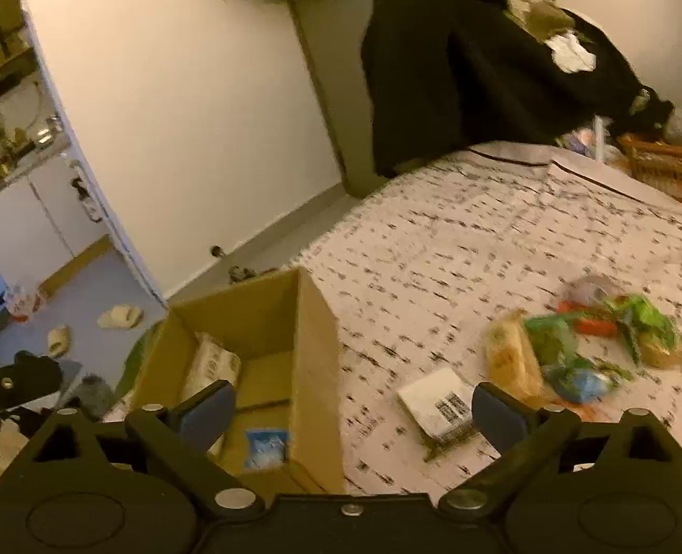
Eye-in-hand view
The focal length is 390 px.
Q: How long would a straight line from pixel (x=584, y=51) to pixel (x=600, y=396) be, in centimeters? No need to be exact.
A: 58
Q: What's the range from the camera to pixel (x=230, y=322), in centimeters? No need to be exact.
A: 39
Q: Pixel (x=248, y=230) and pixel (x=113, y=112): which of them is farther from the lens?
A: pixel (x=248, y=230)
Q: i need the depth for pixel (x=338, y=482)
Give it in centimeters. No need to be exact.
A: 25
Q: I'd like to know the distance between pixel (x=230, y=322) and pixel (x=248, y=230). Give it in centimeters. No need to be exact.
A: 119
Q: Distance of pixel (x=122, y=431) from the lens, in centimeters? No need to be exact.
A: 8
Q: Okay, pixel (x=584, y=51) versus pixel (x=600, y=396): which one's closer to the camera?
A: pixel (x=600, y=396)
